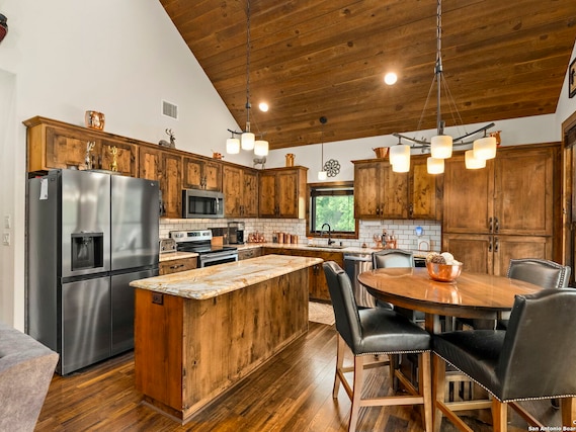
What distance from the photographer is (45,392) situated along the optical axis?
125cm

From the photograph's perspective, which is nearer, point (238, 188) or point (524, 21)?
point (524, 21)

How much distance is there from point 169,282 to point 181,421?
0.92m

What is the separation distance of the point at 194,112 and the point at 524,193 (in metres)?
4.92

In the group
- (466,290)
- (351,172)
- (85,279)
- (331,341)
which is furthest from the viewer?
(351,172)

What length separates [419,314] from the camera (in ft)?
9.69

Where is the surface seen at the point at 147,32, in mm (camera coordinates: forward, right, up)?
(4418, -1978, 2581)

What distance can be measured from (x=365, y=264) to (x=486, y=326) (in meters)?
2.05

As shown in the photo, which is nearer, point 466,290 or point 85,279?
point 466,290

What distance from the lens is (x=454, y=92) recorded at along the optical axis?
4292 mm

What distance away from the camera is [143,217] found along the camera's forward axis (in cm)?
342

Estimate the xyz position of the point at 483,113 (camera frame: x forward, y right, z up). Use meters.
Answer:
(4.44, 2.81, 1.47)

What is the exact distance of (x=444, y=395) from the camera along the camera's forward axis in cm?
211

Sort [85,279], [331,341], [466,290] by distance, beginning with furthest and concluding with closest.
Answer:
1. [331,341]
2. [85,279]
3. [466,290]

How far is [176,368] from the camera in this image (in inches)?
84.0

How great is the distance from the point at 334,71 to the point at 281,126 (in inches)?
60.1

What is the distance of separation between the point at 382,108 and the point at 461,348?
12.7 feet

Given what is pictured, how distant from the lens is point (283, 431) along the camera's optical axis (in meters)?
2.04

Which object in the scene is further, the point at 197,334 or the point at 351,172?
the point at 351,172

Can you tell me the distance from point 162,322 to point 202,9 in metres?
4.29

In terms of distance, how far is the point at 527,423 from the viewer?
6.40ft

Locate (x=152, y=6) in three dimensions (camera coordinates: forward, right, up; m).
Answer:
(4.48, -1.93, 2.99)

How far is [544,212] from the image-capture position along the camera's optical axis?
3.86 m
